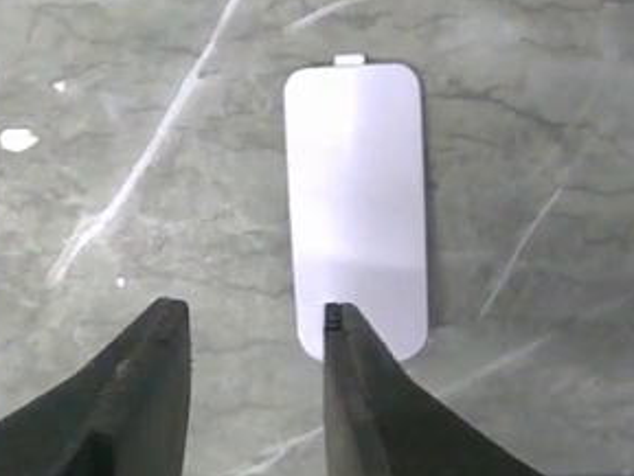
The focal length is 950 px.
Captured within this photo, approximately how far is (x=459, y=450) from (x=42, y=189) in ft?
0.47

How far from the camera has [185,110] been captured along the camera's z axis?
19.8 cm

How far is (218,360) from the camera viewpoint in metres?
0.21

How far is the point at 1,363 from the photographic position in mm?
218

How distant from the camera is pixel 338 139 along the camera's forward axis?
194mm

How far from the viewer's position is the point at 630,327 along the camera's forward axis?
19.9cm

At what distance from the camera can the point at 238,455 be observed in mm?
218

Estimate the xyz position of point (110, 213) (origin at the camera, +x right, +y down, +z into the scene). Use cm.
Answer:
(-4.5, -0.5, 20.5)

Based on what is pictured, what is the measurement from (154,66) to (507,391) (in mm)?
101

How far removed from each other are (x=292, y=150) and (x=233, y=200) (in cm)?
1.7

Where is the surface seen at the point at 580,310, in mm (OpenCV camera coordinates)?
(54, 15, 200)

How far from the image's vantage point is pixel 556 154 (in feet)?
0.63

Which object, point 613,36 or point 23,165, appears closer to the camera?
point 613,36

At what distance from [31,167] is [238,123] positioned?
0.05 metres

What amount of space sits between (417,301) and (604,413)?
0.05m

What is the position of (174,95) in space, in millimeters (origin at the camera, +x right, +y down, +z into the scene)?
(-30, -30, 197)

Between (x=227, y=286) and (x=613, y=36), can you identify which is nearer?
(x=613, y=36)

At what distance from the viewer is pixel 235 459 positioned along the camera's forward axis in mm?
218

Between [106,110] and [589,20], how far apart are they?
0.10 metres

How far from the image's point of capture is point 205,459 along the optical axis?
0.22 metres
